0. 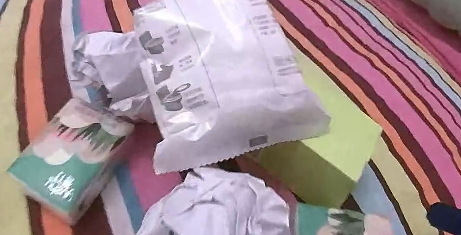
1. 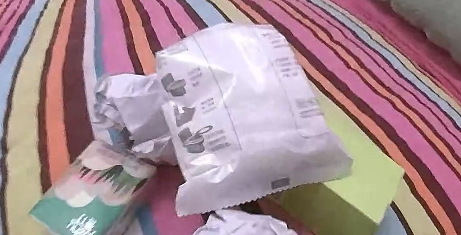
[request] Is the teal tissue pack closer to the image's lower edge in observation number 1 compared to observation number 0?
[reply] Yes.
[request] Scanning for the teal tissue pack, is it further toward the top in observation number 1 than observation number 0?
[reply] No.
